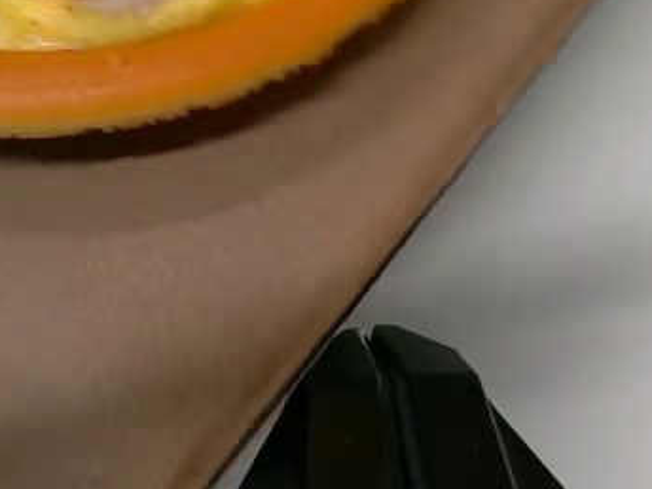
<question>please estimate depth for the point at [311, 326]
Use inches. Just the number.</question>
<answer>4</answer>
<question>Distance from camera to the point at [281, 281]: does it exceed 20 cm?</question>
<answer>nope</answer>
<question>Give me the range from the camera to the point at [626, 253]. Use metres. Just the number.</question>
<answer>0.12</answer>
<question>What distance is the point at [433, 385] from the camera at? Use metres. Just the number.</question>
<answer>0.08</answer>
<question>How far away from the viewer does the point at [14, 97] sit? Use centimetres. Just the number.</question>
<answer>10</answer>
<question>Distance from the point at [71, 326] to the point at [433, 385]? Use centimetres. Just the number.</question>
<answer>5</answer>
